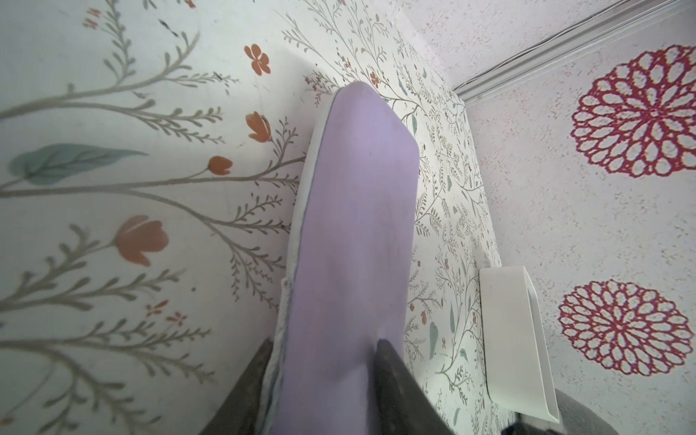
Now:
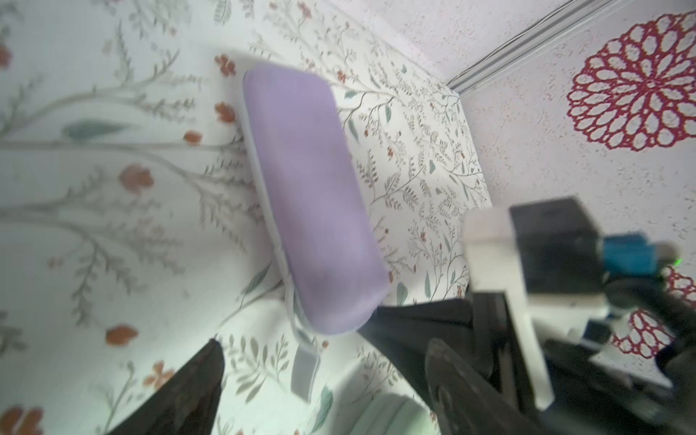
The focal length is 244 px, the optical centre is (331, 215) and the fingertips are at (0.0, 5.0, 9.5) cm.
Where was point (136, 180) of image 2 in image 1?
[141, 242]
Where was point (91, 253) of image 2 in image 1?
[67, 386]
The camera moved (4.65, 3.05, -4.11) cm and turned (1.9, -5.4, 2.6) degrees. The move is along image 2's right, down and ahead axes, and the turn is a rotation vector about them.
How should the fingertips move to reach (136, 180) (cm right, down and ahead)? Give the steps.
In image 1: (141, 242)
Lens distortion: small
With the camera's turn undone = (141, 242) rotated by (-1.9, 5.4, -2.6) degrees = (176, 256)
Disparity in y = 256 - 180 = 76 px
Pixels from centre = 256 - 215 = 41 px
Depth = (focal length * move down - pixels from centre * move ahead) / disparity = (244 * 3.05 - 41 * (-4.11)) / 76 = (744.2 - (-168.51)) / 76 = 912.71 / 76 = 12.0 cm
Right of the camera = (x - centre x) * depth / focal length = (136 - 331) * 12.0 / 244 = -9.6 cm
Down from the camera = (y - centre y) * depth / focal length = (180 - 215) * 12.0 / 244 = -1.7 cm
Offset = (right, down, depth) - fingertips = (-9.6, -1.7, 12.0) - (0.0, 5.0, 9.5) = (-9.6, -6.7, 2.5) cm
Between the fingers? no
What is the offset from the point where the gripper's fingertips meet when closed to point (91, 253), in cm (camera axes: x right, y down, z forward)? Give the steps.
In image 1: (67, 386)
Lens distortion: small
With the camera's turn undone = (67, 386) rotated by (-1.9, 5.4, -2.6) degrees = (114, 393)
Disparity in y = 393 - 253 = 140 px
Pixels from centre = 393 - 215 = 178 px
Depth = (focal length * move down - pixels from centre * move ahead) / disparity = (244 * 3.05 - 178 * (-4.11)) / 140 = (744.2 - (-731.58)) / 140 = 1475.78 / 140 = 10.5 cm
Right of the camera ≈ -10.3 cm
Down from the camera ≈ 1.5 cm
Offset = (right, down, depth) - fingertips = (-10.3, 1.5, 10.5) - (0.0, 5.0, 9.5) = (-10.3, -3.5, 1.0) cm
Between the fingers? no
